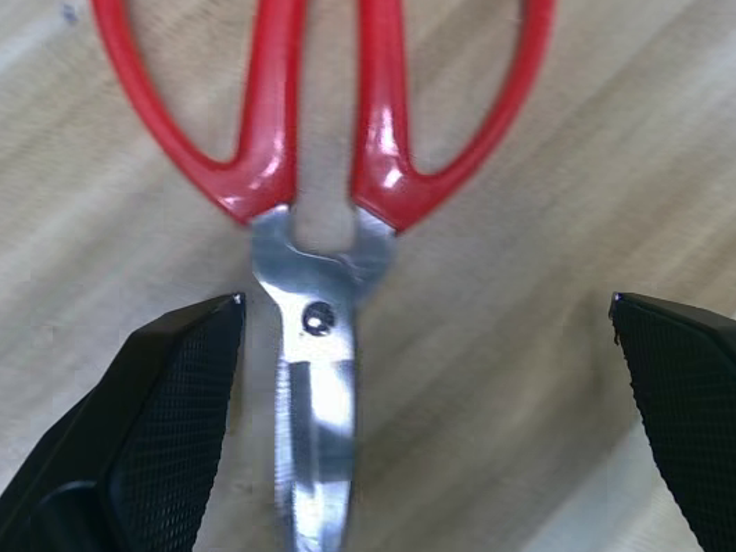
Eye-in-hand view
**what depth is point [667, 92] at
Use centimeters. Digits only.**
11.0

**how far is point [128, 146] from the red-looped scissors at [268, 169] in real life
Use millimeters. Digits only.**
27

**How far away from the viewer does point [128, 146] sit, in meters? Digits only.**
0.103

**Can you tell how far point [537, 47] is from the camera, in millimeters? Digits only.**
106

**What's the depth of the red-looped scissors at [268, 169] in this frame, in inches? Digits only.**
4.0

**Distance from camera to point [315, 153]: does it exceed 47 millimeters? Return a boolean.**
true

